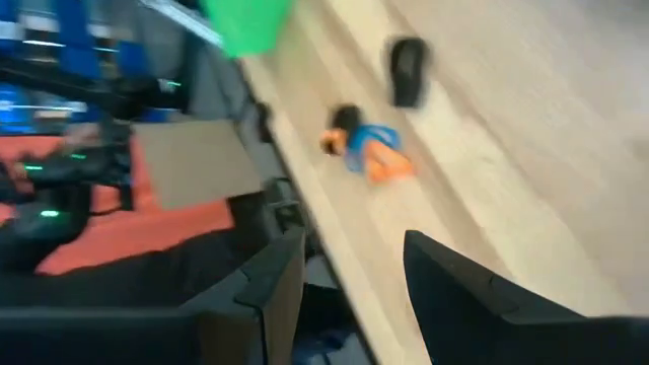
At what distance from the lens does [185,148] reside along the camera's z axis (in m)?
2.394

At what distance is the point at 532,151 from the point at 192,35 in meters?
0.631

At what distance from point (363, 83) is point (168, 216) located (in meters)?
1.933

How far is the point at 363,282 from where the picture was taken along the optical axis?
1.125 feet

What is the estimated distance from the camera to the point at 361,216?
0.332 meters

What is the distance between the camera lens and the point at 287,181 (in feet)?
1.443

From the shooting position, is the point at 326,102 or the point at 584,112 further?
the point at 326,102

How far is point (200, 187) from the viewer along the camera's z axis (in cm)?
219.5

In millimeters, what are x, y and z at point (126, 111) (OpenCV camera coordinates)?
(-417, -155, 681)

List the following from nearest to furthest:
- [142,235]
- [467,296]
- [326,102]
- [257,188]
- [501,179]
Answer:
[467,296] → [501,179] → [326,102] → [142,235] → [257,188]

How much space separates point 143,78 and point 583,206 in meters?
0.760

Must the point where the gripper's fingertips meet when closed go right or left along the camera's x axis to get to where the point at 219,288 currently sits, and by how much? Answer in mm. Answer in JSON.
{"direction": "left", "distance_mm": 32}

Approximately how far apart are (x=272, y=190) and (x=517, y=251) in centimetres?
28.3

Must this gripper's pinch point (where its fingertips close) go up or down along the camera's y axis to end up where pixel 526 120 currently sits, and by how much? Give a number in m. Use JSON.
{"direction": "up", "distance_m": 0.058}

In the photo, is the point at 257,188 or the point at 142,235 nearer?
the point at 142,235

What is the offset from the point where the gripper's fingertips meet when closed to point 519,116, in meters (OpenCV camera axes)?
(0.109, -0.061, 0.092)

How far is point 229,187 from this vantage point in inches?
90.23

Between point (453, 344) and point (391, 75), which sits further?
point (391, 75)

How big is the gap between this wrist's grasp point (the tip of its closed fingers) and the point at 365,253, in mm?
234

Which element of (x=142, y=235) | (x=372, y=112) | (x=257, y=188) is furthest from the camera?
(x=257, y=188)

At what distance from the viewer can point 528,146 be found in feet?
0.654

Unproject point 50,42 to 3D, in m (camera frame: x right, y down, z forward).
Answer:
(-2.628, -1.365, 3.106)

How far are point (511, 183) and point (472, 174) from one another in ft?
0.089

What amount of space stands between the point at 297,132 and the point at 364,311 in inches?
8.66

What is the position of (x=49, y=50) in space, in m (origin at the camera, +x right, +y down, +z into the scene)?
(-2.632, -1.285, 3.100)

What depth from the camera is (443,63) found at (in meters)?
0.237

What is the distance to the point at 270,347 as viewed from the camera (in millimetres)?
65
